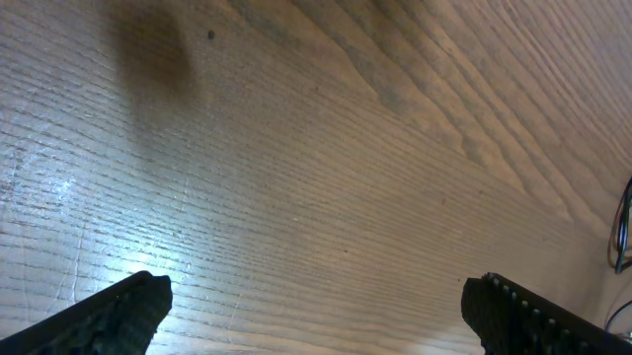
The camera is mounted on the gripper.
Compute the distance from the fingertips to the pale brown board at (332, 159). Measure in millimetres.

104

